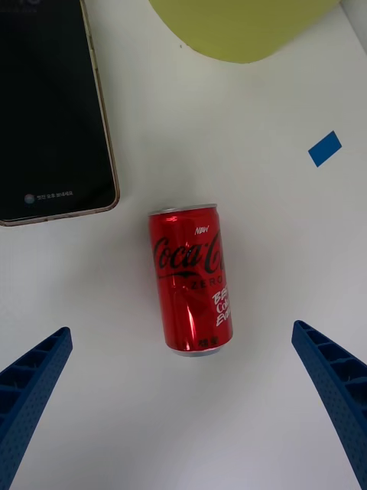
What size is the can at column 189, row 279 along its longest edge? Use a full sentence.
The real-world length of the can at column 189, row 279 comes to approximately 9.9 cm.
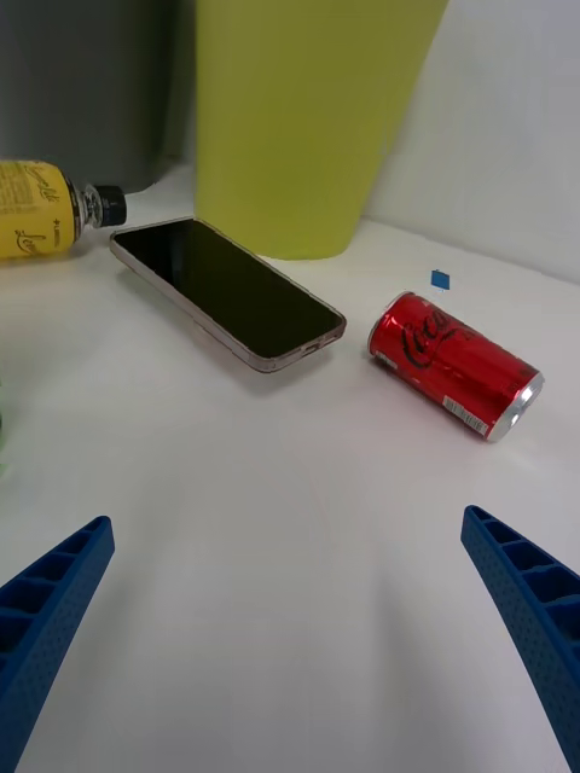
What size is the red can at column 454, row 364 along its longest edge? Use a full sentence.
The real-world length of the red can at column 454, row 364 comes to approximately 10.6 cm.
